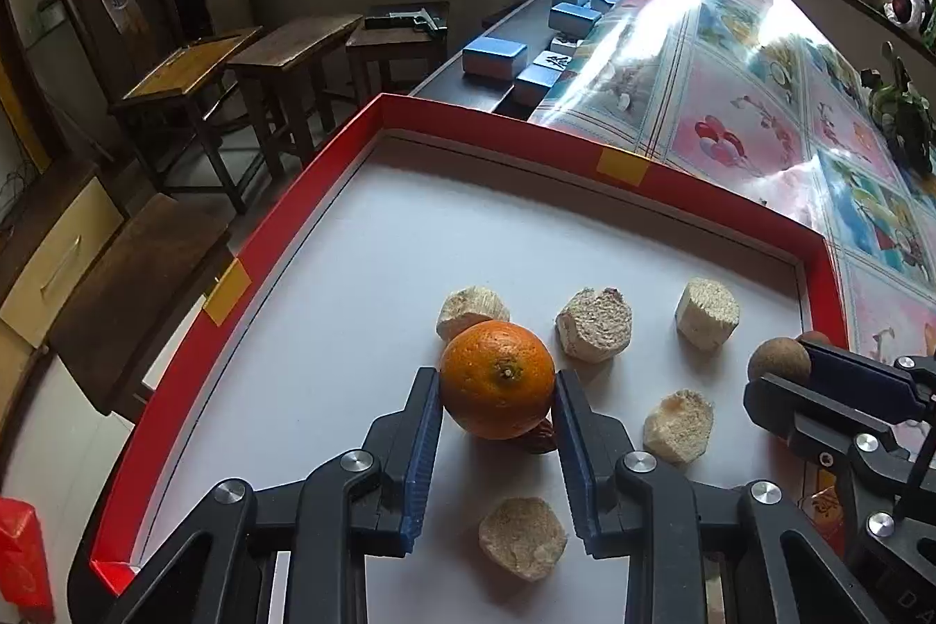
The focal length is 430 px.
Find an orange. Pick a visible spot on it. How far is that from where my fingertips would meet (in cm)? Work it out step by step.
Where the fingertips would meet: pixel (494, 393), depth: about 13.1 cm
Orange: pixel (494, 368), depth: about 10.7 cm
Ahead = object depth - fingertip depth = 10.7 - 13.1 = -2.4 cm
Right of the fingertips: about 0.0 cm
Down from the fingertips: about -1.3 cm
Total distance = sqrt(ahead^2 + right^2 + down^2) = sqrt((-2.4)^2 + 0.0^2 + (-1.3)^2) = 2.7 cm
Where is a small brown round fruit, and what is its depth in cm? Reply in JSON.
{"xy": [779, 355], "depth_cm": 11.6}
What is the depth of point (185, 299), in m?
0.53
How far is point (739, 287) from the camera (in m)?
0.19
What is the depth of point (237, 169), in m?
1.29
